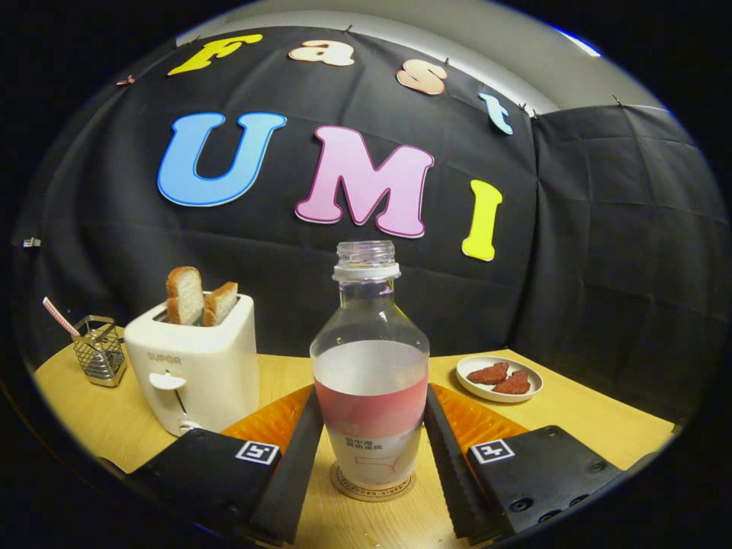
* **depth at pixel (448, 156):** 68.8 centimeters
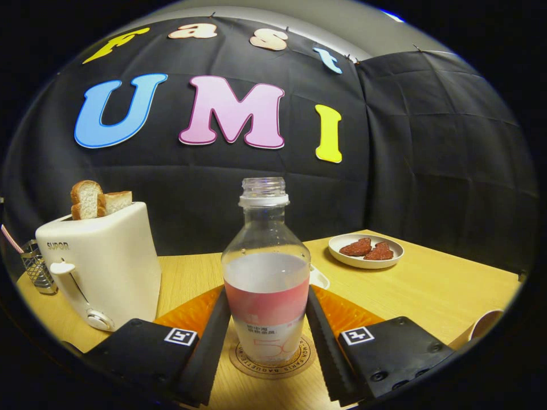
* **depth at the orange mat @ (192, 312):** 9.0 centimeters
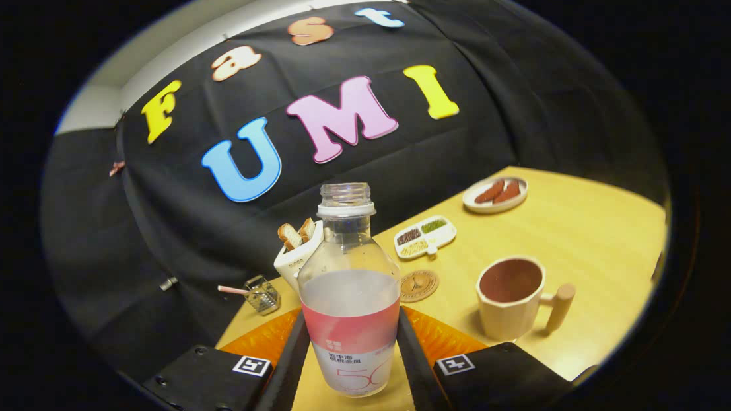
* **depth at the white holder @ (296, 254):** 40.8 centimeters
